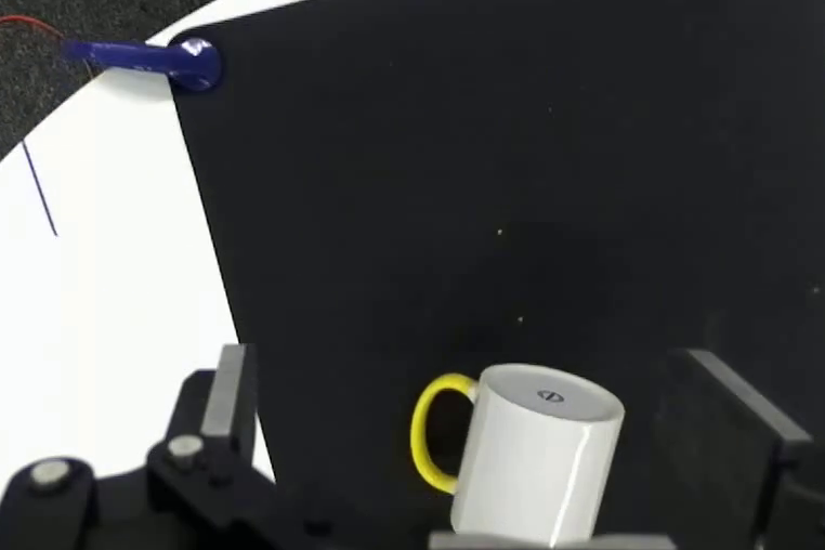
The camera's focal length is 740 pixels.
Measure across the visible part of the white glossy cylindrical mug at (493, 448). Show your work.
Physical size: about 12.2 cm
Opposite edges: (411, 436), (610, 466)
Apparent size = sqrt((610 - 411)^2 + (466 - 436)^2) = 201 px
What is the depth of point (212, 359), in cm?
49.6
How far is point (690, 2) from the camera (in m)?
0.406
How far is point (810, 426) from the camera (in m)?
0.458
